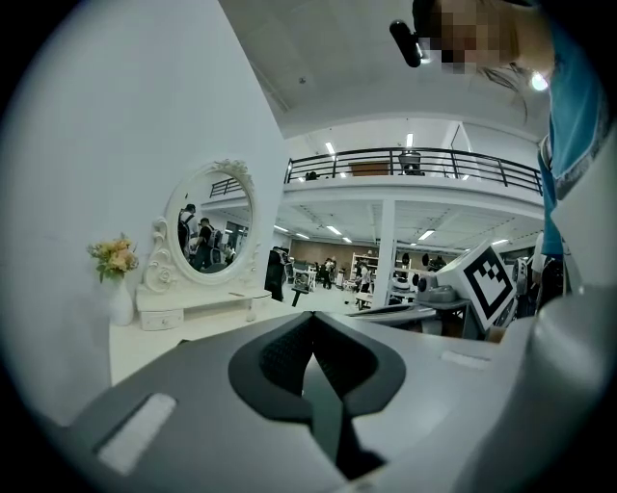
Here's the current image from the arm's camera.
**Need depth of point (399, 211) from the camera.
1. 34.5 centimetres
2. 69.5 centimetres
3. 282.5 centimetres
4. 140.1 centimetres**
3

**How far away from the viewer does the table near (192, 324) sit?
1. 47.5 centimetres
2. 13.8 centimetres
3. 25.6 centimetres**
1

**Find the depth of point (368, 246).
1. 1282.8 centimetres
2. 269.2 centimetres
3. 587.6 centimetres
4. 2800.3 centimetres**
3

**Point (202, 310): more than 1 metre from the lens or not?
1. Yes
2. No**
2

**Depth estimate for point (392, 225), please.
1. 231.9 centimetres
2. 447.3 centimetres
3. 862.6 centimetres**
1

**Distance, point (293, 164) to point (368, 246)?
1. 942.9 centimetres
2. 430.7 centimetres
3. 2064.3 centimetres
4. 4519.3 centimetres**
2

